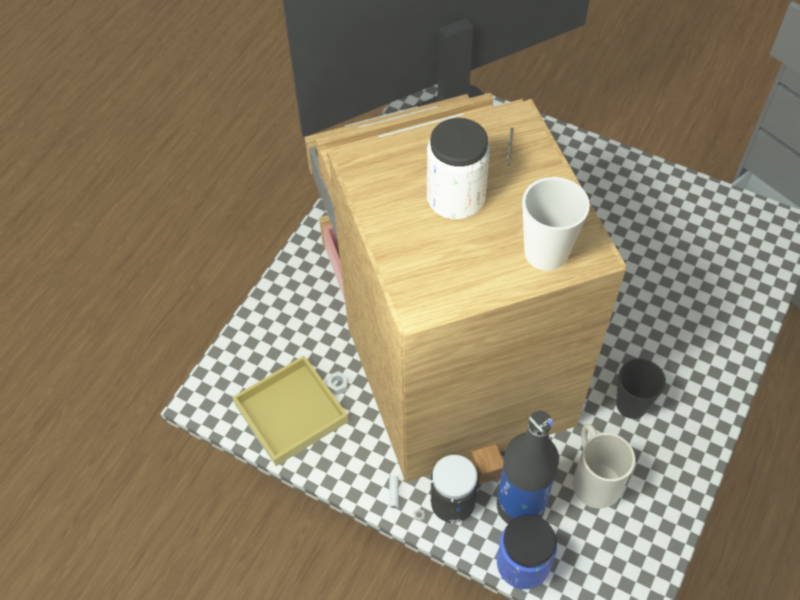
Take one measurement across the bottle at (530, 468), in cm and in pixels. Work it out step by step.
Physical size ≈ 7.3 cm
Edges: (503, 463), (555, 473)
Size in pixels = √((555 - 503)² + (473 - 463)²) = 53 px
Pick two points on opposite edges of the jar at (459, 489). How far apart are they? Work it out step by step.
Physical size ≈ 6.8 cm
Edges: (431, 489), (477, 489)
Size in pixels = 477 - 431 = 46 px
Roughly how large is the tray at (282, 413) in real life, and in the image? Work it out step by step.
Physical size ≈ 14.6 cm
Edges: (253, 432), (326, 387)
Size in pixels = √((326 - 253)² + (432 - 387)²) = 86 px
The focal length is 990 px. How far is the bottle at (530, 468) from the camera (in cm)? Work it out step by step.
Distance = focal length · physical size / size in pixels = 990 · 7.3 / 53 = 136.4 cm
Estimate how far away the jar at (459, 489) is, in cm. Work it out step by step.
Distance = focal length · physical size / size in pixels = 990 · 6.8 / 46 = 146.3 cm
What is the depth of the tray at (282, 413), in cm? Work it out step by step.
Distance = focal length · physical size / size in pixels = 990 · 14.6 / 86 = 168.1 cm
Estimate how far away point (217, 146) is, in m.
3.082
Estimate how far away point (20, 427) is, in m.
2.573
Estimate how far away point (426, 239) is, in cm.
127.3
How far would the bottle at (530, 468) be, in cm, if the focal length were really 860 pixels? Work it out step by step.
Distance = focal length · physical size / size in pixels = 860 · 7.3 / 53 = 118.5 cm
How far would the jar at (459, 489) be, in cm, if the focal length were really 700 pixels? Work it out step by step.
Distance = focal length · physical size / size in pixels = 700 · 6.8 / 46 = 103.5 cm
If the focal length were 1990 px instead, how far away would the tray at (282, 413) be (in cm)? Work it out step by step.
Distance = focal length · physical size / size in pixels = 1990 · 14.6 / 86 = 337.8 cm
